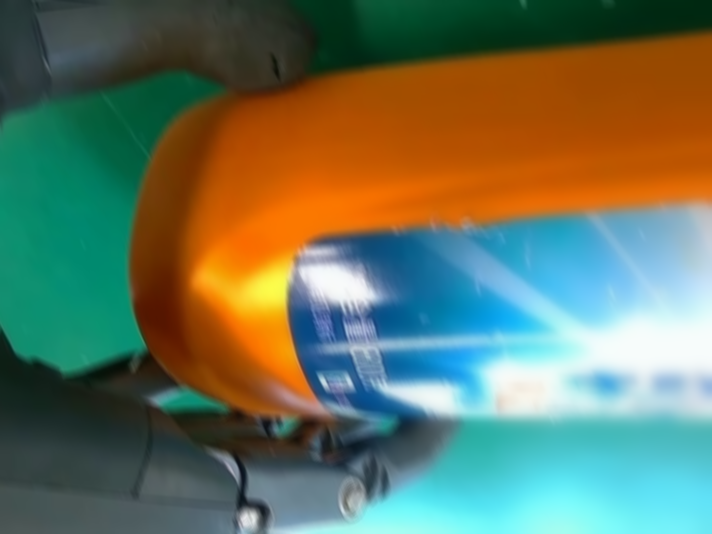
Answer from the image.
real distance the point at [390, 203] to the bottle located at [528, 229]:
24 mm
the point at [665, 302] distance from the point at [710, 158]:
24 mm
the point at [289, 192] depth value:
101 mm
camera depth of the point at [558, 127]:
96 mm
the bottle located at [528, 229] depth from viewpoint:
93 mm
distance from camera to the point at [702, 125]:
91 mm
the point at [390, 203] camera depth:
98 mm
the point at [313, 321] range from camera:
104 mm
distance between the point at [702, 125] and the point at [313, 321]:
75 mm
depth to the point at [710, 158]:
89 mm
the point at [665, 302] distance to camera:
94 mm
